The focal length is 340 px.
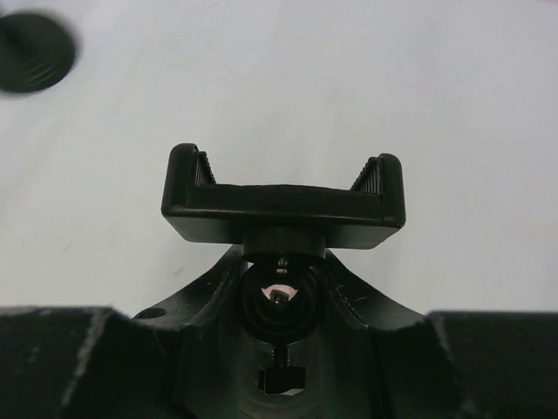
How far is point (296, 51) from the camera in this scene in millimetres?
387

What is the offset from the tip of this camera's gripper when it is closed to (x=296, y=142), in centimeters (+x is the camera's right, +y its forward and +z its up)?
(1.5, 19.3, 8.6)

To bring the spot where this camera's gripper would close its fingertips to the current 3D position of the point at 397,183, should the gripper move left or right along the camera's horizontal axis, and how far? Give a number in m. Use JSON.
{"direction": "right", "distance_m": 0.038}

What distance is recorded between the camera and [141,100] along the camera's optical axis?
14.27 inches

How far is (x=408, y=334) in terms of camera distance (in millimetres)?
33

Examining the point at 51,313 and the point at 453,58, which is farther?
the point at 453,58

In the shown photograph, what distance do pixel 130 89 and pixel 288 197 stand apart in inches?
13.28

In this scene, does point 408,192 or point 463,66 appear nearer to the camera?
point 408,192

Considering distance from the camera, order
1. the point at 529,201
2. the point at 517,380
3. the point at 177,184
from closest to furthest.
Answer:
the point at 517,380 → the point at 177,184 → the point at 529,201

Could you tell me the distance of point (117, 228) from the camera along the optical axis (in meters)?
0.310

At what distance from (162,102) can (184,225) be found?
0.293 metres

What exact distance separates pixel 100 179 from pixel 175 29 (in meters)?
0.204

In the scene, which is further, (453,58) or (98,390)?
(453,58)

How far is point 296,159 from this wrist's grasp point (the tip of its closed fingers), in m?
0.199

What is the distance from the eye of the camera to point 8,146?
0.342m

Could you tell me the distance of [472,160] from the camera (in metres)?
0.334

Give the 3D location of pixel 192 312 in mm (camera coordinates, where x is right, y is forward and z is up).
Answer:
(-20, 75, -22)

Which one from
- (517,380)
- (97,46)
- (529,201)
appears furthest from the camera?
(97,46)

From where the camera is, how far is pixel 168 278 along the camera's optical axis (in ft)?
0.964

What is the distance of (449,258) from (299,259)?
0.240 metres

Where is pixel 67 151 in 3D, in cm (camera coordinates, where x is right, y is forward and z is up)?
(-21.7, 34.0, 6.1)

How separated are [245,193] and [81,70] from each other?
0.378 meters

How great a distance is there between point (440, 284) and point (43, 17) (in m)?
0.506

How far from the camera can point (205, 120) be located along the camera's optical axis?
35.3 cm

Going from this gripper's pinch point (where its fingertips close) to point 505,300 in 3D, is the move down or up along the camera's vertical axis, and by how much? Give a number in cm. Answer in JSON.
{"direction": "down", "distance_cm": 5.8}

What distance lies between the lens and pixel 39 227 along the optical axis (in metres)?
0.310

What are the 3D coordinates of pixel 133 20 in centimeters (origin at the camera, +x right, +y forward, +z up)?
(-17.9, 40.6, 23.0)
